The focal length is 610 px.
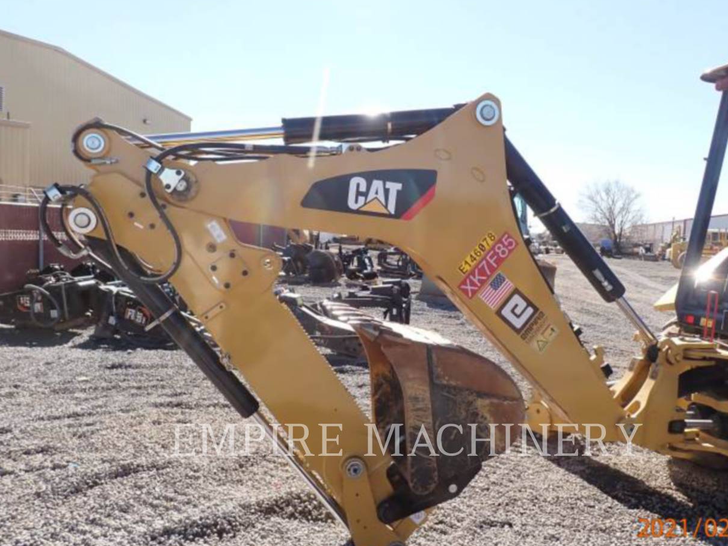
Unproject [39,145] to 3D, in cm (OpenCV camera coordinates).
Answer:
(-1420, -561, 2729)

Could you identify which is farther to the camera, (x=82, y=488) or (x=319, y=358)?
(x=82, y=488)

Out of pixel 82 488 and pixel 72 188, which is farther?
pixel 82 488

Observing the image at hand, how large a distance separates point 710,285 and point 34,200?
24044 millimetres

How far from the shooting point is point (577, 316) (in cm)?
1245

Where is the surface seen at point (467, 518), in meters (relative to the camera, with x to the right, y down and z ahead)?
(0.58, 1.38, 3.39)

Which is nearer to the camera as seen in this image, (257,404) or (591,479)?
(257,404)

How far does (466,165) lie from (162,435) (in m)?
3.23

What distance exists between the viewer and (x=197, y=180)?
2610mm

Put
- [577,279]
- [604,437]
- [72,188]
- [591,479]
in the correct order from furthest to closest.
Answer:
[577,279] → [591,479] → [604,437] → [72,188]

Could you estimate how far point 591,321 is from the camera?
11934 mm

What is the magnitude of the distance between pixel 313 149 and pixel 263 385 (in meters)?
1.07

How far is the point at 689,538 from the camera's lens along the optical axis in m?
3.24

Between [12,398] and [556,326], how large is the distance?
16.2 feet

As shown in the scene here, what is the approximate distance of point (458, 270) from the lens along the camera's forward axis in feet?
9.03

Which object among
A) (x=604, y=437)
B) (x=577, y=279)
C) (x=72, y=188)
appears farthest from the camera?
(x=577, y=279)

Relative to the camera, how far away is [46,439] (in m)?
4.52

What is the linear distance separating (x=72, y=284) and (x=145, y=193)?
23.3 feet

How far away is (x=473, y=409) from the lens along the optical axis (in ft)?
8.89

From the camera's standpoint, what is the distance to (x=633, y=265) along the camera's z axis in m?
40.1

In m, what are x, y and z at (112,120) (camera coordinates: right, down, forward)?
(-12.35, -7.50, 30.46)

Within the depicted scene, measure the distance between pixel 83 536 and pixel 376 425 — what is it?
62.9 inches

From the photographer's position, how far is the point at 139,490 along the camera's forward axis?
3669 mm
